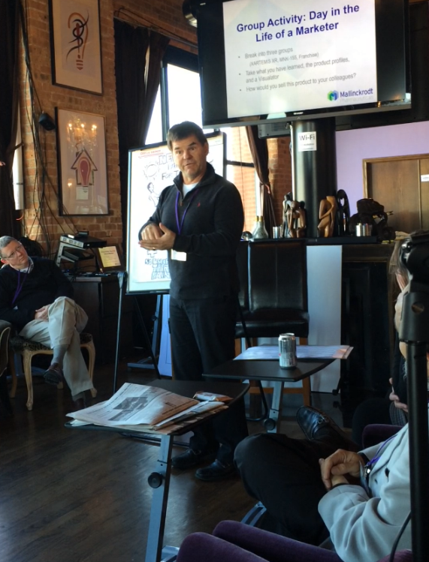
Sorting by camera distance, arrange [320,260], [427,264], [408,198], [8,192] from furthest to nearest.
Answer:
[408,198], [8,192], [320,260], [427,264]

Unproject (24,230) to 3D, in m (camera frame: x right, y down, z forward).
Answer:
(-1.61, -0.43, 5.05)

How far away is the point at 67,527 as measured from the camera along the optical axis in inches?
86.1

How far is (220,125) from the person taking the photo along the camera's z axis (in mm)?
4449

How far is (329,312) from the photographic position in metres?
3.74

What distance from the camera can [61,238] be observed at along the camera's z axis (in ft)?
16.4

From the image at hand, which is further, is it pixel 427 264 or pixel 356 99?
pixel 356 99

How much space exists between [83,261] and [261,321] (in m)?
2.43

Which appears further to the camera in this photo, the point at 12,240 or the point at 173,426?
the point at 12,240

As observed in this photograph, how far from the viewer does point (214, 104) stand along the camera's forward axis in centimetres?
446

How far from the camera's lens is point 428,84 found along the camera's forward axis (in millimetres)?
4180

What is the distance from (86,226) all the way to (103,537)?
146 inches

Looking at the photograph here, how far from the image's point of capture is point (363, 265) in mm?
3787

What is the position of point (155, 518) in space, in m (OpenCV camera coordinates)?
(-0.15, 0.60, 1.51)

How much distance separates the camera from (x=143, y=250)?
377 centimetres

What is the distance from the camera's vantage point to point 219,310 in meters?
2.53

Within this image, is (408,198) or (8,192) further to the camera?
(408,198)

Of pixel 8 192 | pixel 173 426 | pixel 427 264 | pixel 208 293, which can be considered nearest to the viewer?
pixel 427 264

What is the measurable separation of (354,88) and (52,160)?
2592 mm

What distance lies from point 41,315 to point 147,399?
105 inches

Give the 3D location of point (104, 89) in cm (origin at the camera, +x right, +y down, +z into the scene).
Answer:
(-104, -180, 562)

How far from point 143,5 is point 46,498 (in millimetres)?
5494

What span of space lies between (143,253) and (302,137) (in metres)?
1.50
